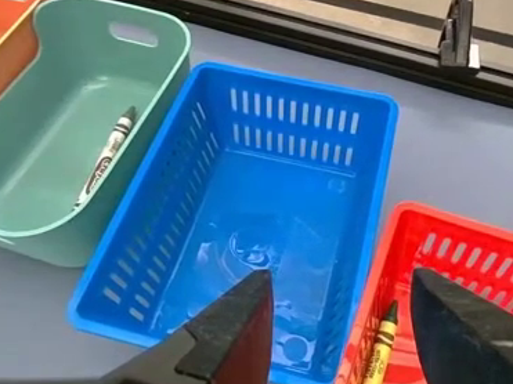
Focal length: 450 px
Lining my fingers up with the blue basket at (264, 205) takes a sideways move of 3.4 centimetres to the left.
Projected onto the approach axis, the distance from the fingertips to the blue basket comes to 15.4 centimetres.
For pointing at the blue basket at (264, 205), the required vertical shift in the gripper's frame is down.
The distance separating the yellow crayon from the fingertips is 11.6 centimetres.
